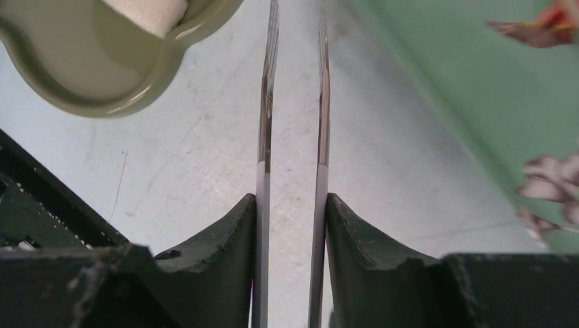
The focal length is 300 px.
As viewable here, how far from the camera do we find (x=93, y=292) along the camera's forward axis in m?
0.033

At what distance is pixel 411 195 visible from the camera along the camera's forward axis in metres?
0.236

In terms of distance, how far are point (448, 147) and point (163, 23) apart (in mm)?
240

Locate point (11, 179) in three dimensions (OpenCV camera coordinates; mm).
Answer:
(-284, 15, 294)

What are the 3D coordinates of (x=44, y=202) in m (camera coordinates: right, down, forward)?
(-0.251, 0.039, 0.294)

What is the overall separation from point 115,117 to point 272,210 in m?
0.163

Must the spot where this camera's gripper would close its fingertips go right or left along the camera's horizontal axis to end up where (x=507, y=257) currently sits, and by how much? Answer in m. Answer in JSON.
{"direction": "right", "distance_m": 0.026}

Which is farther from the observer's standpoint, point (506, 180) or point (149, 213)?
point (149, 213)

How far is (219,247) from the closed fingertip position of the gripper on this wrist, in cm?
6.9

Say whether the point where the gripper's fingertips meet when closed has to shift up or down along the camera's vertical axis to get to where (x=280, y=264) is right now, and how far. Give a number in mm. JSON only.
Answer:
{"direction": "down", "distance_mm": 71}

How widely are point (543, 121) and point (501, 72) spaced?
4.7cm

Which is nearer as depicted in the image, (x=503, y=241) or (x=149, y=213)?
(x=503, y=241)

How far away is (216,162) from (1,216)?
245 mm

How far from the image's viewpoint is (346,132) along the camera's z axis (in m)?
0.236

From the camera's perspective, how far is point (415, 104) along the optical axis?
22.4cm

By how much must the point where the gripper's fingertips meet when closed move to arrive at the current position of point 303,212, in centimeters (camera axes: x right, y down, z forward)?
(1.0, 2.3, 10.3)

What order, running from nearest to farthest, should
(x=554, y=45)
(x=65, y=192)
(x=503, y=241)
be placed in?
(x=554, y=45) → (x=503, y=241) → (x=65, y=192)

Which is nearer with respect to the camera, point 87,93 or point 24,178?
point 87,93

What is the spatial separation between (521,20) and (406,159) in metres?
0.121

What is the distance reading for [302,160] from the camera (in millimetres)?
245

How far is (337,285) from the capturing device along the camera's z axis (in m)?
0.098

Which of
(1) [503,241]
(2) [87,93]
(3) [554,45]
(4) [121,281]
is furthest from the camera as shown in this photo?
(2) [87,93]

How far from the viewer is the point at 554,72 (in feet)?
0.663

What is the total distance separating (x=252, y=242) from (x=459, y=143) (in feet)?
0.601

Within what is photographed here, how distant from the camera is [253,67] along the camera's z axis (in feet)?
0.785

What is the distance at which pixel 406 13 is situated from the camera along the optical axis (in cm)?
21.1

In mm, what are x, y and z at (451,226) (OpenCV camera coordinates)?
(128, 50, 234)
